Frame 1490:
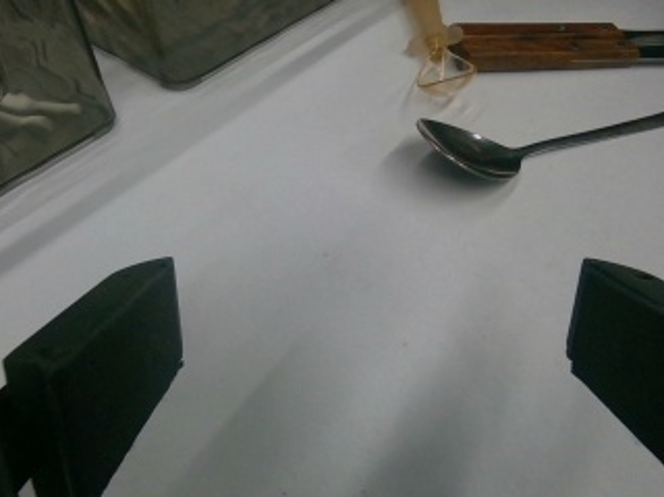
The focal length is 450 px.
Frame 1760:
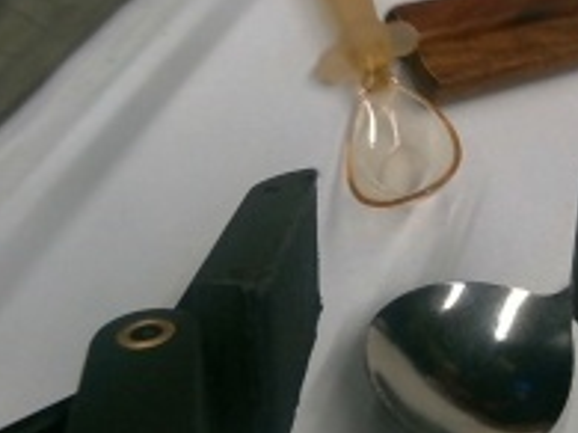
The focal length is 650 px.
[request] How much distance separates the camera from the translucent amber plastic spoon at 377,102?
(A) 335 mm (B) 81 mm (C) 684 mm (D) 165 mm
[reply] D
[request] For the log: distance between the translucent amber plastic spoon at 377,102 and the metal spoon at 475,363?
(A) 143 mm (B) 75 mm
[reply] B
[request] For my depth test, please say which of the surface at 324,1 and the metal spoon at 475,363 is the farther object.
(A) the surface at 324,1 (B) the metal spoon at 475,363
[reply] A
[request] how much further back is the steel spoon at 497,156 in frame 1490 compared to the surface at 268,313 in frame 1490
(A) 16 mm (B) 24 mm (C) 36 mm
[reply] C
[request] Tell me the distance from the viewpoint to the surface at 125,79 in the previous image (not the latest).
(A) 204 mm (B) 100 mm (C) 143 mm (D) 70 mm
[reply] A
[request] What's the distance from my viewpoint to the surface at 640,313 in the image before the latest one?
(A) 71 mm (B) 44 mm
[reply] A
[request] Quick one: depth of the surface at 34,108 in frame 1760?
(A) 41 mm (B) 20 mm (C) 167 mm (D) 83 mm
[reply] C
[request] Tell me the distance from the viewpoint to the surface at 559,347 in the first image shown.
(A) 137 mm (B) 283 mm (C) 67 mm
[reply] A
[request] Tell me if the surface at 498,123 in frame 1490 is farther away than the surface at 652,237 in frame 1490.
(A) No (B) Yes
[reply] B
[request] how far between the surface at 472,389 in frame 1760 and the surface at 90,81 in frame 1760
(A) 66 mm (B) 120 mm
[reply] B
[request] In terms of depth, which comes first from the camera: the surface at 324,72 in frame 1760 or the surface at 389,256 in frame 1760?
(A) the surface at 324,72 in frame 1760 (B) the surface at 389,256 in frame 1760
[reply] B
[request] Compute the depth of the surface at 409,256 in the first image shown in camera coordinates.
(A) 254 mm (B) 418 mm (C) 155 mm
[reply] C
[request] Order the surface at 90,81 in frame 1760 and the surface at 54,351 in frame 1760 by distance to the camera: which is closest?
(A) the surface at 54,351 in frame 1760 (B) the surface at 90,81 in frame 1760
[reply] A
